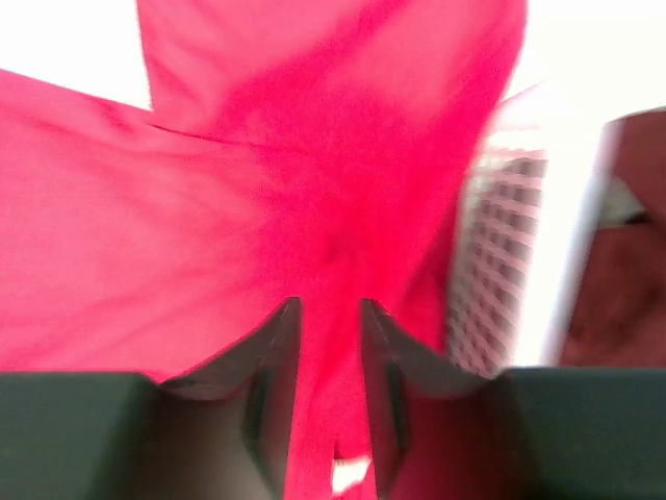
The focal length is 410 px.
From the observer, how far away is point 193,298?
0.20m

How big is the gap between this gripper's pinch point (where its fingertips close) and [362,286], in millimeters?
78

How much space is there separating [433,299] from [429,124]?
0.317ft

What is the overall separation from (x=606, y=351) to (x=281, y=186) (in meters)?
0.18

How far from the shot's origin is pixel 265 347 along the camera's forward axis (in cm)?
9.4

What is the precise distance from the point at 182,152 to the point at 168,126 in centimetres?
1.2

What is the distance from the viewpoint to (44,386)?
33 mm

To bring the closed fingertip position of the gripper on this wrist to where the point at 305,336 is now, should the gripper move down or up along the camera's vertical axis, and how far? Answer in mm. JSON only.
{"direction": "down", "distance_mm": 27}

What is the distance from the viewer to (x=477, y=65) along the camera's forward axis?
207 millimetres

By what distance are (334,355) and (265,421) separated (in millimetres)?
164

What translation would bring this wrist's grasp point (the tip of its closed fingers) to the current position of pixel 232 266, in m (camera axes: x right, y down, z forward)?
(-0.048, -0.012, 0.053)

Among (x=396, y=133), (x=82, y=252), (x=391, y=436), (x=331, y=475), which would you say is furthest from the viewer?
(x=331, y=475)

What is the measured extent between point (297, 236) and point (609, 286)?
0.16 m

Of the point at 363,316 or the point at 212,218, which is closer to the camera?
the point at 363,316

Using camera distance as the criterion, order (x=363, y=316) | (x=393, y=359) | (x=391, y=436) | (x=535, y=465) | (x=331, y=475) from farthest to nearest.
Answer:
(x=331, y=475), (x=363, y=316), (x=393, y=359), (x=391, y=436), (x=535, y=465)

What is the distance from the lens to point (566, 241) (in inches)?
5.22

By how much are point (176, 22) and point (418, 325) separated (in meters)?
0.19

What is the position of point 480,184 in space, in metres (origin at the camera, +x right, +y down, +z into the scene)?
(0.076, -0.032, 0.206)

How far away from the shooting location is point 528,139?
16.3 cm

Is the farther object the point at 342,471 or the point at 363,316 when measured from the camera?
the point at 342,471

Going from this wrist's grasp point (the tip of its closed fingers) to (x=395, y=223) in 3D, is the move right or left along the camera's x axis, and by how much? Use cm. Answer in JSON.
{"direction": "right", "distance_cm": 3.6}

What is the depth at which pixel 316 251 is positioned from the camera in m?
0.21

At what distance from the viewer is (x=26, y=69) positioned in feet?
0.51

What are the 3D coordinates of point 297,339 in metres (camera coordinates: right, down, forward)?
(-0.010, 0.027, 0.123)

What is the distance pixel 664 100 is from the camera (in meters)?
0.21

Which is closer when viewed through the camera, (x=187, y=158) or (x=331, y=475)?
(x=187, y=158)

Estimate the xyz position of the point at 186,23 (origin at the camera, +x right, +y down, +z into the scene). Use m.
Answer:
(-0.059, -0.093, 0.168)
